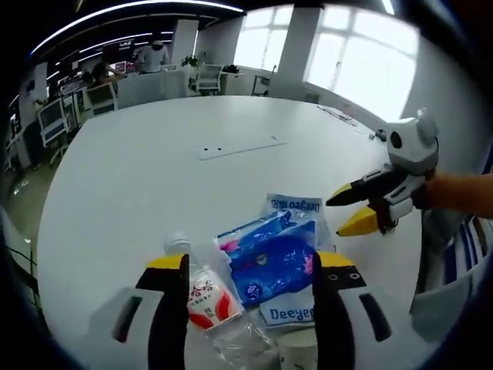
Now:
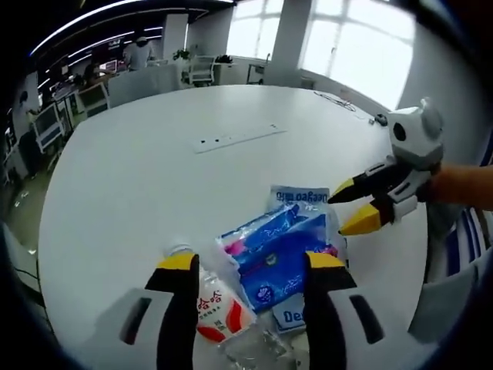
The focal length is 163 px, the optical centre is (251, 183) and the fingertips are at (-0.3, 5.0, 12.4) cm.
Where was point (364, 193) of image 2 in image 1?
[361, 198]
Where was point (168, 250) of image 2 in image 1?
[168, 242]
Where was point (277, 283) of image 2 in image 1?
[266, 281]
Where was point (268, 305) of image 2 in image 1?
[256, 301]
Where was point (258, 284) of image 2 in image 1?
[248, 281]
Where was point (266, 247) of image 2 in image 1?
[257, 247]
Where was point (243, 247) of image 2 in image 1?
[237, 246]
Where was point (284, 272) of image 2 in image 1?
[274, 272]
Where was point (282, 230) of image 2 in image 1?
[274, 233]
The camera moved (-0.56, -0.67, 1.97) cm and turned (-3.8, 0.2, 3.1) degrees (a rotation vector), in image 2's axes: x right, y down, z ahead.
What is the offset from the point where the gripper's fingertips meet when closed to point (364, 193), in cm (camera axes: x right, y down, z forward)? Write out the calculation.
Match in image 1: (361, 198)
Lens distortion: too large to triangulate
Depth ≈ 17.8 cm
Right of the camera ≈ 15.2 cm
Down from the camera ≈ 1.4 cm
From the fingertips = (right, down, depth) - fingertips = (15.2, 1.4, 17.8) - (-0.3, 5.0, 12.4) = (15.5, -3.6, 5.4) cm
If I closed now, would that point be between the fingertips? no
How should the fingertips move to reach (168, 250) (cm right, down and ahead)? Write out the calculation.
Match in image 1: (168, 242)
Lens distortion: significant, but it mostly cancels in the depth
Without the rotation = (168, 242) rotated by (3.8, -0.2, -3.1) degrees = (172, 234)
Disparity in y = 234 - 250 = -16 px
Pixels from centre = 234 - 183 = 51 px
Depth = (focal length · move down - pixels from centre · move ahead) / disparity = (163 · (-0.67) - 51 · 1.97) / (-16) = (-109.21 - 100.47) / (-16) = -209.68 / (-16) = 13.1 cm
Right of the camera ≈ -7.9 cm
Down from the camera ≈ 6.3 cm
From the fingertips = (right, down, depth) - fingertips = (-7.9, 6.3, 13.1) - (-0.3, 5.0, 12.4) = (-7.6, 1.3, 0.7) cm
If I closed now, would that point be between the fingertips? no
